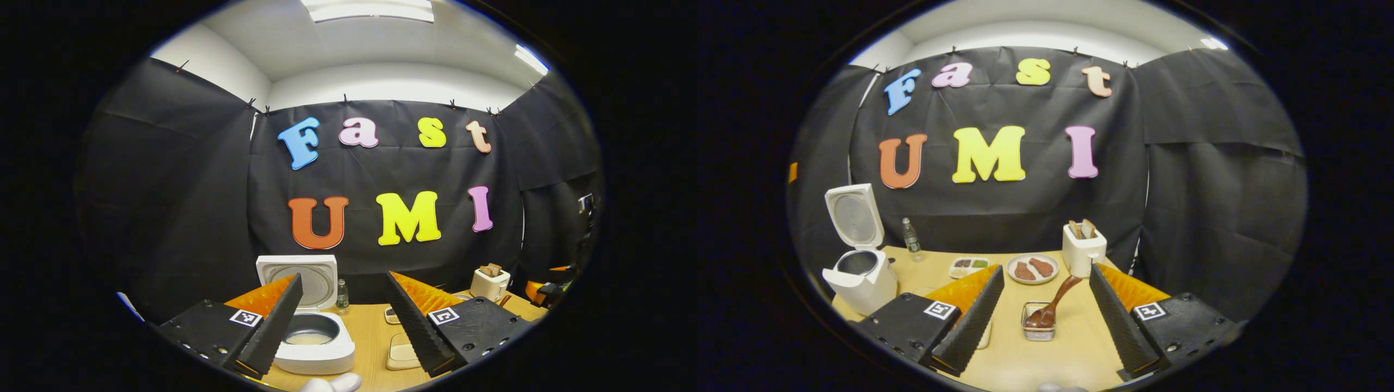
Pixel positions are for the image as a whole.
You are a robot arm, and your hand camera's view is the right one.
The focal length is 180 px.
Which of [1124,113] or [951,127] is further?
[1124,113]

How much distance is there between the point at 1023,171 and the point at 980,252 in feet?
1.698

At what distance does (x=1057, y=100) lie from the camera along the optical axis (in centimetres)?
84.6

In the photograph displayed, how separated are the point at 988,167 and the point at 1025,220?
1.138 feet

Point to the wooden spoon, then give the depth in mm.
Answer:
[1053,301], 322 mm

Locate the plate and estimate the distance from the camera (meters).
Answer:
[1033, 270], 0.612 meters

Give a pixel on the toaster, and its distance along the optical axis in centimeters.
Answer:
(1082, 247), 52.9 centimeters

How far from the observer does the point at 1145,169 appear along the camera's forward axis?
984 mm

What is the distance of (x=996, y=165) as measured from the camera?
817 millimetres

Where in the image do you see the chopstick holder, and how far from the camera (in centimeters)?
[1038, 324], 29.5 centimeters

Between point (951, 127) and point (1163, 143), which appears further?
point (1163, 143)

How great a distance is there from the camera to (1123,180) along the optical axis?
969 millimetres

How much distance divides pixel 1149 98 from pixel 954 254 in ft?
5.273

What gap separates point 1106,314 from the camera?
0.290 feet

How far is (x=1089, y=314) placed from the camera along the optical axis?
37.3 cm

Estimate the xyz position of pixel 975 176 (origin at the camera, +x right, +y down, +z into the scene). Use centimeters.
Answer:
(-34.7, -12.7, 78.8)

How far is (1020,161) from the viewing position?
2.761ft

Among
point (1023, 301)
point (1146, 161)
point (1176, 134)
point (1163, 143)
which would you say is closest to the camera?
point (1023, 301)

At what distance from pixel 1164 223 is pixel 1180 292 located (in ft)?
1.632

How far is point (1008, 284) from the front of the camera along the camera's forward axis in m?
0.527

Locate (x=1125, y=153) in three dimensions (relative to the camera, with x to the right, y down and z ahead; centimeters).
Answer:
(47.2, -31.1, 95.1)
